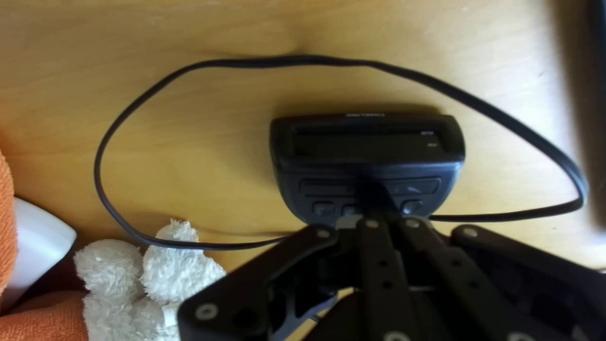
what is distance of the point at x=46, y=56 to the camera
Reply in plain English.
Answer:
Roughly 6.8 inches from the viewpoint.
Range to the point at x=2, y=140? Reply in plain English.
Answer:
It's 7.8 inches away.
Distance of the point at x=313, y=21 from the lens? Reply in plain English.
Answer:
That's 6.5 inches.
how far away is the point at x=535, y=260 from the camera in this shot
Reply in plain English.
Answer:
Maybe 4.1 inches.
